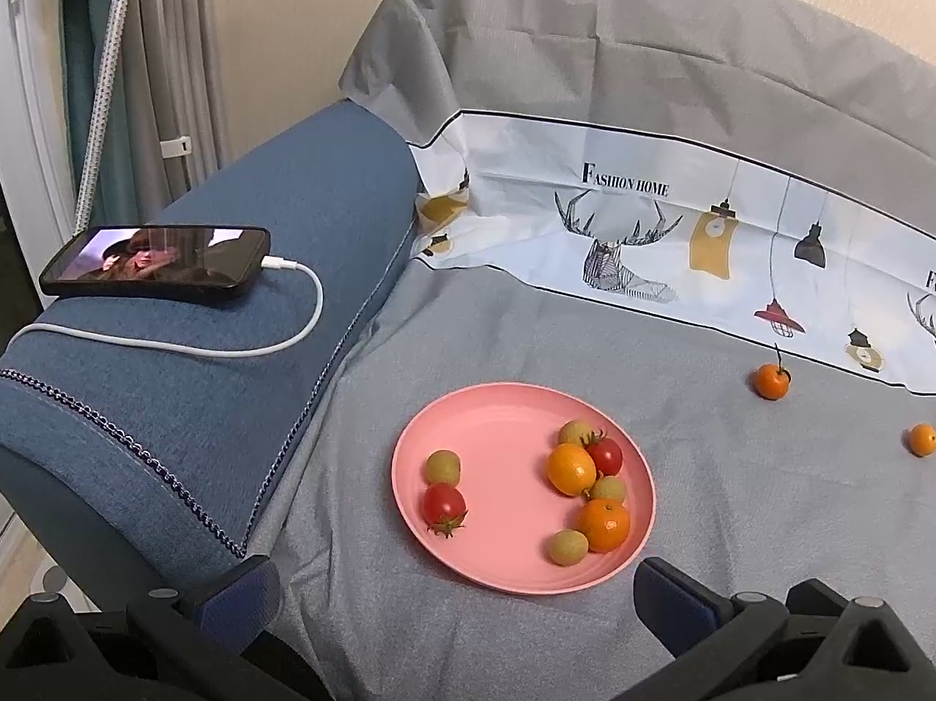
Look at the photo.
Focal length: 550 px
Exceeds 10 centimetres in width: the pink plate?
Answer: Yes
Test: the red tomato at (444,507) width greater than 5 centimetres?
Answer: No
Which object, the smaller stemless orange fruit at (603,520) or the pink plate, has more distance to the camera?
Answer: The more distant is the pink plate.
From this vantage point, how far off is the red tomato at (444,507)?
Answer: About 37 centimetres.
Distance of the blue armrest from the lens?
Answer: About 24 centimetres from the camera.
